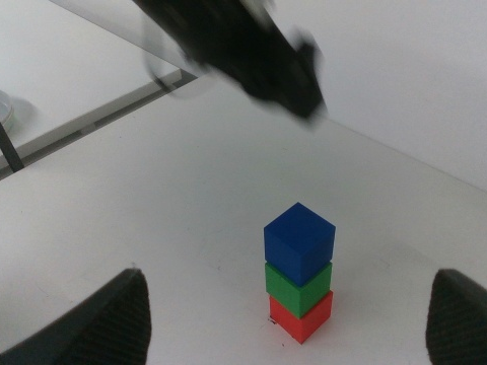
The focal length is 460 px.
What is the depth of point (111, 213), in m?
0.66
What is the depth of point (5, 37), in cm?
108.1
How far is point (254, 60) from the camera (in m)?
0.29
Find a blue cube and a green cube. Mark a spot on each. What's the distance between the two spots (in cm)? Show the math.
Blue cube: pixel (299, 233), depth ≈ 42.3 cm
Green cube: pixel (297, 297), depth ≈ 44.8 cm
Gap across the image ≈ 6.5 cm
Depth gap = 44.8 - 42.3 = 2.5 cm
Distance = √(gap across the image² + depth gap²) = √(6.5² + 2.5²) = 7.0 cm
